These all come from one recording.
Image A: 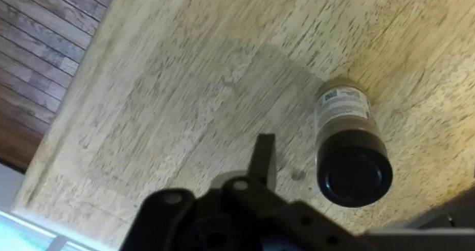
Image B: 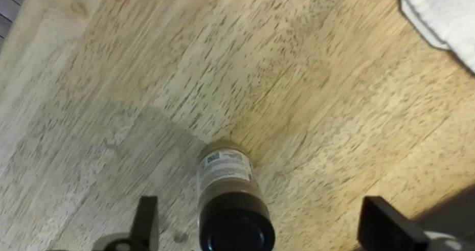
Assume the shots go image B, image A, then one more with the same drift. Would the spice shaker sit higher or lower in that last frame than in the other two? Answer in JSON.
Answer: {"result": "higher"}
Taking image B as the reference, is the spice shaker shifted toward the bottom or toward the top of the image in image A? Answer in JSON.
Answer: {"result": "toward the top"}
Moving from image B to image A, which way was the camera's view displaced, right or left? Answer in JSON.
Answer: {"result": "left"}
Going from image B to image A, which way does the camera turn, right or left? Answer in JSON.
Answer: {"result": "left"}
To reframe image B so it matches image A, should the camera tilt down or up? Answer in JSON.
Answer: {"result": "down"}
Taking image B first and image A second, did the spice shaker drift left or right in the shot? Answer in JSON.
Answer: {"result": "right"}
